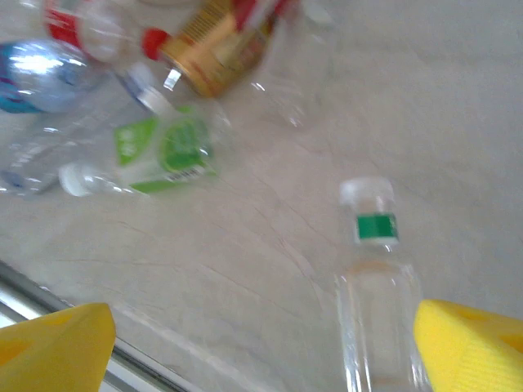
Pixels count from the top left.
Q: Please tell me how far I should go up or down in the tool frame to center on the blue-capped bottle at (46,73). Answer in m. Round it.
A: You'd move 0.04 m up.
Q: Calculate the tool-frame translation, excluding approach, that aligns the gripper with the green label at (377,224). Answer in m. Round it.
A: It's 0.09 m to the right and 0.05 m down in the gripper's frame.
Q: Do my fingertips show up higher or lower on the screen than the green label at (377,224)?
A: In the image, the fingertips appear lower than the green label at (377,224).
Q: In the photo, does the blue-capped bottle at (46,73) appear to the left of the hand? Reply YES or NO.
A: YES
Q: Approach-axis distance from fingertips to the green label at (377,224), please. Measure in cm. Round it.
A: Around 14 cm forward.
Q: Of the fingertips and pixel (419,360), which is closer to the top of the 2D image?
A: The fingertips are nearer the top of the 2D image than pixel (419,360).
